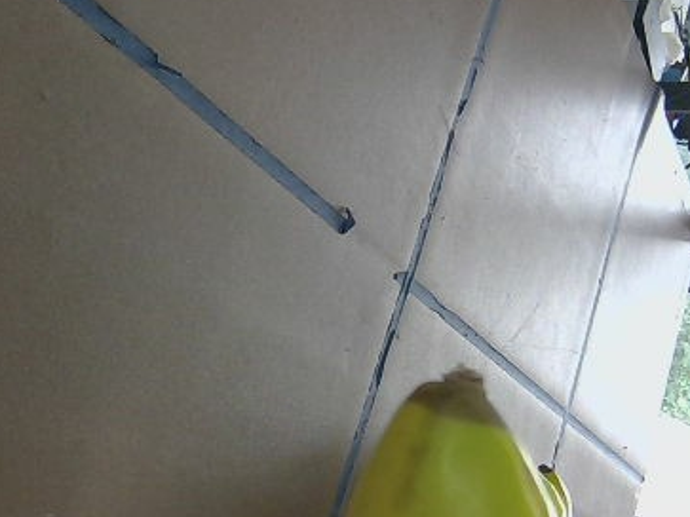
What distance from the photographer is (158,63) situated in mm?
394

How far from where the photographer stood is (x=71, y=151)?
1.180 feet

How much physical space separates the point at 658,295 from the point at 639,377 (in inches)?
4.51

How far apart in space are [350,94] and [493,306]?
280mm

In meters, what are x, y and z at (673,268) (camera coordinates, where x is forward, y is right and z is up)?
(1.239, 0.456, -0.015)

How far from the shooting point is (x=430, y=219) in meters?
0.624

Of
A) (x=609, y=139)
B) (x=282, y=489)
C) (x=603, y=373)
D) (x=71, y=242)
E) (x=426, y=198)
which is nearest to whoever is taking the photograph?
(x=71, y=242)

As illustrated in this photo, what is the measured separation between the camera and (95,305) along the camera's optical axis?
1.246ft

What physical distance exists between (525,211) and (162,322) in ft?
1.424

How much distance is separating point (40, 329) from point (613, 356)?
822 millimetres

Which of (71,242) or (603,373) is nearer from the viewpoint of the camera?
(71,242)

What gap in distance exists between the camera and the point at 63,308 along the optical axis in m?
0.365

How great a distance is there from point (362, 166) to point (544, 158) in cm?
30.0

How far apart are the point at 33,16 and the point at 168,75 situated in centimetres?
7.4

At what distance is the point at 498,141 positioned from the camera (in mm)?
705

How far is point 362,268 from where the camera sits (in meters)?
0.557

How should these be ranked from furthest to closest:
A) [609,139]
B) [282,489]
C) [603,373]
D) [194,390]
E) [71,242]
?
[603,373] > [609,139] > [282,489] > [194,390] > [71,242]

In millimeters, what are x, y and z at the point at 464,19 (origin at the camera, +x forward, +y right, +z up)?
(629, 84, 168)

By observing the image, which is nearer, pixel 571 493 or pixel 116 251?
pixel 116 251

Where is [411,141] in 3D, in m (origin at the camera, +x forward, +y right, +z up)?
(0.590, 0.044, 0.077)

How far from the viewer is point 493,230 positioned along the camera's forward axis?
28.19 inches

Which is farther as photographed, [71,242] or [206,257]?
[206,257]

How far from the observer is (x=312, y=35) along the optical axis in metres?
0.485
